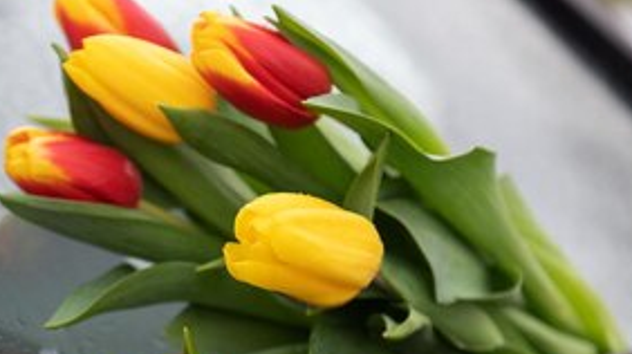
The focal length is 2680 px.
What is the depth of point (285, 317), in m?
1.007
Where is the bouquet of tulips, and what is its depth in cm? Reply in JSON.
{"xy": [310, 243], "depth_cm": 94.9}
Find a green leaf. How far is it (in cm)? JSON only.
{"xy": [467, 209], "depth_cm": 102.6}
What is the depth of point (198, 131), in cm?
99.6
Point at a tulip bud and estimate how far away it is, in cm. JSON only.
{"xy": [303, 249], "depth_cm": 94.7}
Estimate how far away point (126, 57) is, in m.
0.984
